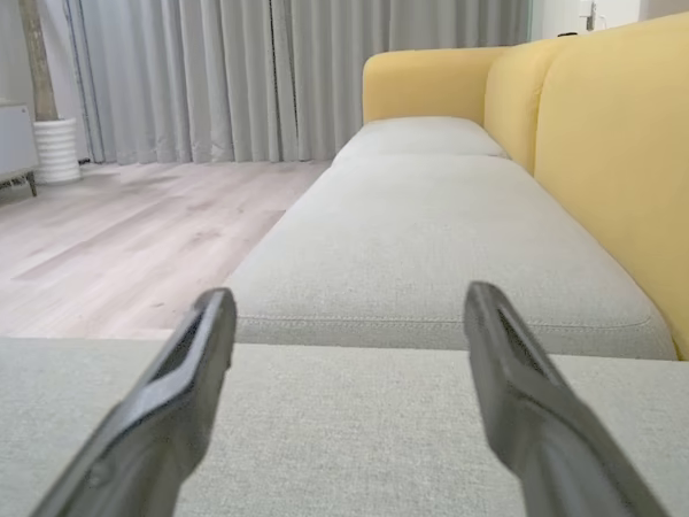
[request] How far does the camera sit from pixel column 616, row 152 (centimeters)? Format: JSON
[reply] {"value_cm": 91.1}
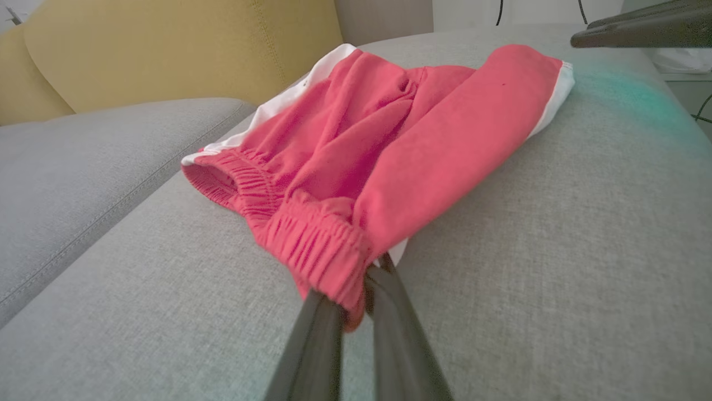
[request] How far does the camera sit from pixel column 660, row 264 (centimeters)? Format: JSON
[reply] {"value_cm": 11.7}
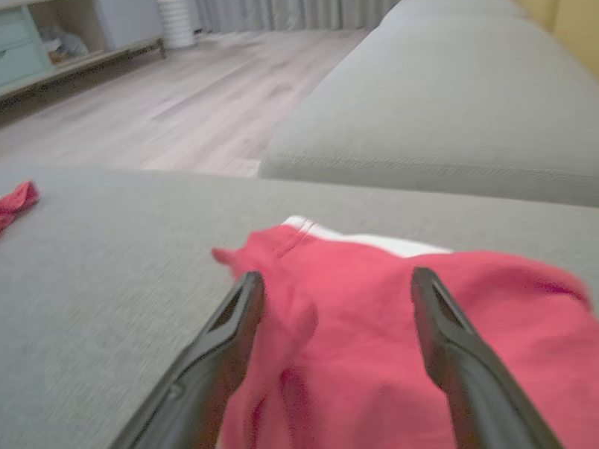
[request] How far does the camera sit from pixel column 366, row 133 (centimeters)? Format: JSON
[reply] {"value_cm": 51.9}
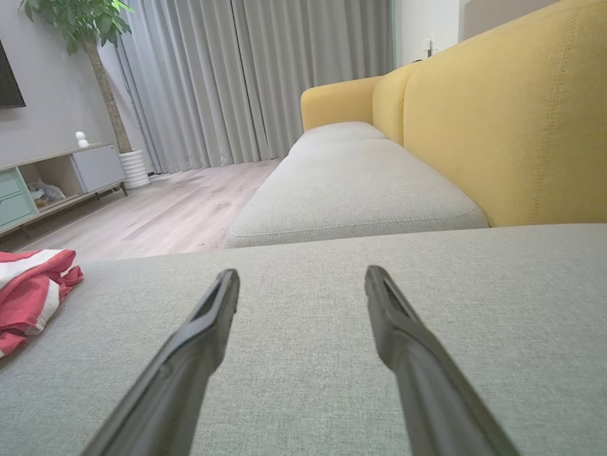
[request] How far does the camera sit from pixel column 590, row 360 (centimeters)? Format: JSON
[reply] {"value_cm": 20.7}
